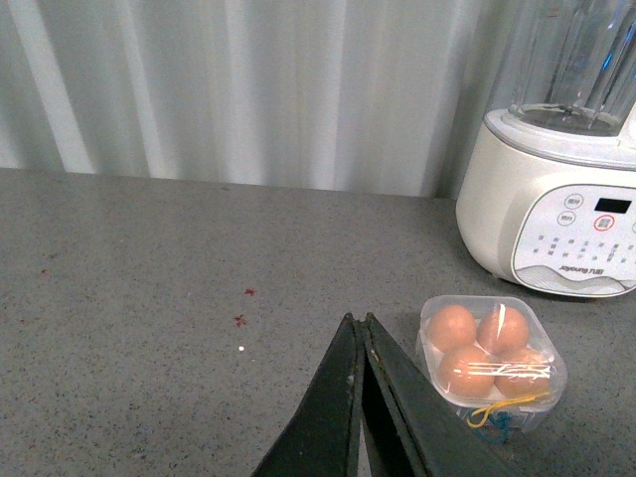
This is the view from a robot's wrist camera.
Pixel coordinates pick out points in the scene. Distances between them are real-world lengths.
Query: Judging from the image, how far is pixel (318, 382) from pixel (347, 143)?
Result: 0.63m
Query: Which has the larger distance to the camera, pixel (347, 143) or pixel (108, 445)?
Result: Pixel (347, 143)
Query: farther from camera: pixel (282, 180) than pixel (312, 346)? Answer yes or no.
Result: Yes
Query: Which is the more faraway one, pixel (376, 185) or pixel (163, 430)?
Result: Pixel (376, 185)
